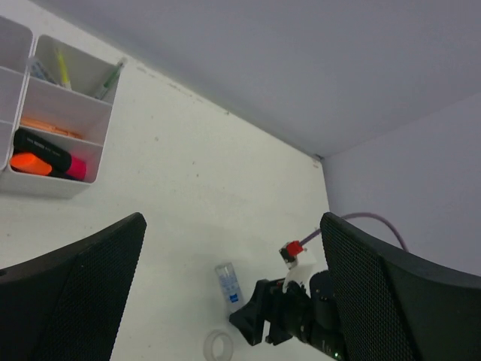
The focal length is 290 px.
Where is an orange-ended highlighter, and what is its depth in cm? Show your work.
Location: (25, 162)
Opposite edges: (12, 157), (73, 177)
Size in pixels = √((73 − 12)² + (177 − 157)²) = 64 px
Actual size ≈ 7.5 cm
Distance from the camera = focal length × actual size ÷ size in pixels = 290 × 7.5 ÷ 64 = 34.0 cm
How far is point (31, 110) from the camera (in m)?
0.366
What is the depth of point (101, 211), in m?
0.440
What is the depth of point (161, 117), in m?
0.584
